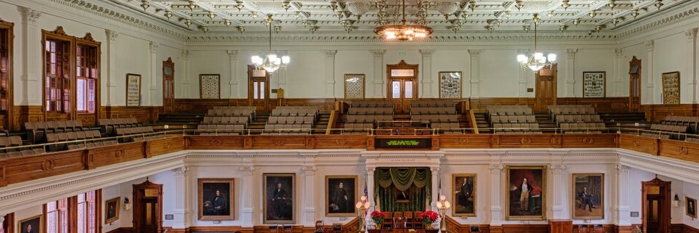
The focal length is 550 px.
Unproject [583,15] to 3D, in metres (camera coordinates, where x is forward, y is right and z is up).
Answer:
(20.22, 8.89, 3.83)

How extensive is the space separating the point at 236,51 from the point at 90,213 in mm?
9728

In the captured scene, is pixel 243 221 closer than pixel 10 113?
No

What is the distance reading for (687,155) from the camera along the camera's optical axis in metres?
13.3

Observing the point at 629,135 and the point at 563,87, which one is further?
the point at 563,87

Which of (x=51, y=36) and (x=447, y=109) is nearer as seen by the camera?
(x=51, y=36)

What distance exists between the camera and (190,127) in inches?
888

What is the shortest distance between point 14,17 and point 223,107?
30.9ft

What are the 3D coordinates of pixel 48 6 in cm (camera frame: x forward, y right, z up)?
(1629, -832, 305)

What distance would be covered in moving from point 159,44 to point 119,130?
688cm

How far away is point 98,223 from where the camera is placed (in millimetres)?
18152

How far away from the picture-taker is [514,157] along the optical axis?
18748 mm

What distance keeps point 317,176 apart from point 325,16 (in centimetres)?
627

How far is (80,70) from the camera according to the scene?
710 inches

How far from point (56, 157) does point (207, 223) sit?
27.1 ft

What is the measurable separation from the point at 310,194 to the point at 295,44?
810 centimetres

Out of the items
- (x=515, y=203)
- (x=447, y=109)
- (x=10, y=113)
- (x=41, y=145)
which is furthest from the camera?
(x=447, y=109)

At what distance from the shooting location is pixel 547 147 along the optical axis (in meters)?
18.5

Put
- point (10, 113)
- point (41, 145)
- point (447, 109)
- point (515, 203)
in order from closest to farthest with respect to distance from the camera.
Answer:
1. point (41, 145)
2. point (10, 113)
3. point (515, 203)
4. point (447, 109)

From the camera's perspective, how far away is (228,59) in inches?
994

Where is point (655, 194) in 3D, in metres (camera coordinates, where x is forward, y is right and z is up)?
(18.44, 10.87, -2.77)

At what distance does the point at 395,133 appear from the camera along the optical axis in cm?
1894

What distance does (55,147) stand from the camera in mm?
13520
